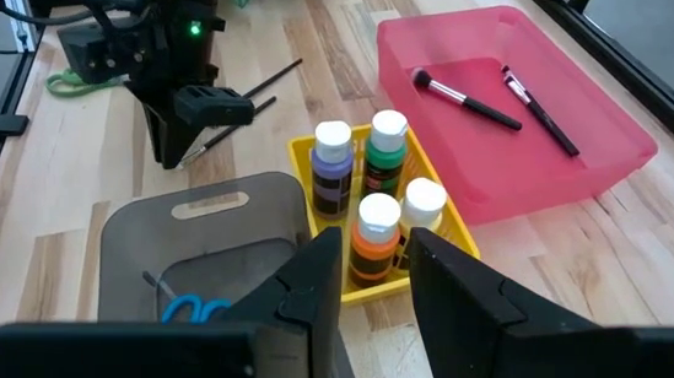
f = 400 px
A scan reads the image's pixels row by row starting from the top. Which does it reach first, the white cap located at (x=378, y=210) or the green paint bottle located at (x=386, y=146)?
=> the green paint bottle
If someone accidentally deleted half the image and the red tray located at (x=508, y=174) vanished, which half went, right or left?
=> right
